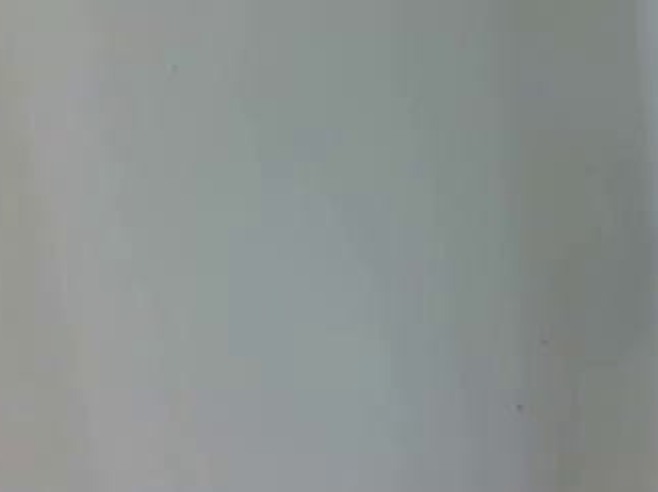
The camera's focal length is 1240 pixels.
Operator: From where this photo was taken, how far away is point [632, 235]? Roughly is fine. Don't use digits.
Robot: thirteen inches
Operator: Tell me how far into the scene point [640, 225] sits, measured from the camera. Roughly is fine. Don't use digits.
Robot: thirteen inches
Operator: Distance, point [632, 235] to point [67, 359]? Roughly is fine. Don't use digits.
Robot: six inches
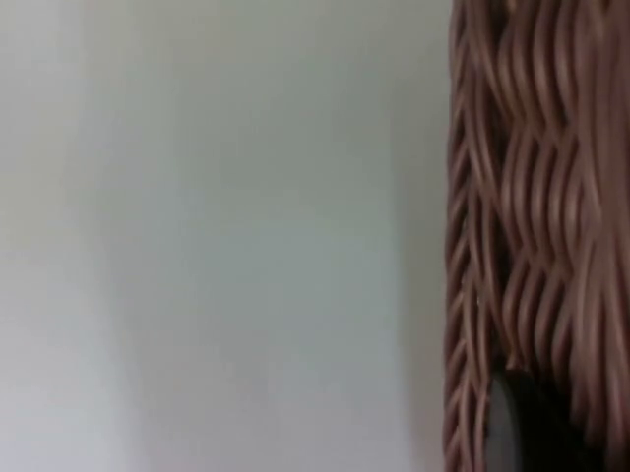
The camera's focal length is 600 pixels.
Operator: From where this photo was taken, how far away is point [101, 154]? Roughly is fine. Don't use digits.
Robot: seven inches
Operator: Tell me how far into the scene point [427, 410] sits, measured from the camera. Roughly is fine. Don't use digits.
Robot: ten inches
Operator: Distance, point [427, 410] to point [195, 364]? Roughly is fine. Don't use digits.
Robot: four inches
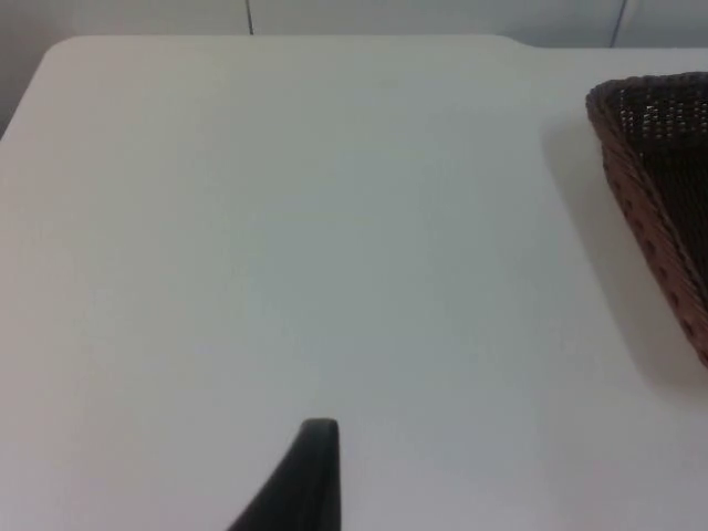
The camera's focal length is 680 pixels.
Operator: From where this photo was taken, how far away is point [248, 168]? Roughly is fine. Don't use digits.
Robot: twenty-four inches
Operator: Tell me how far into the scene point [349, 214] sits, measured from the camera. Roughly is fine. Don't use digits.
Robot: twenty-two inches
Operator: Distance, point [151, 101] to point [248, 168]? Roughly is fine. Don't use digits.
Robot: six inches
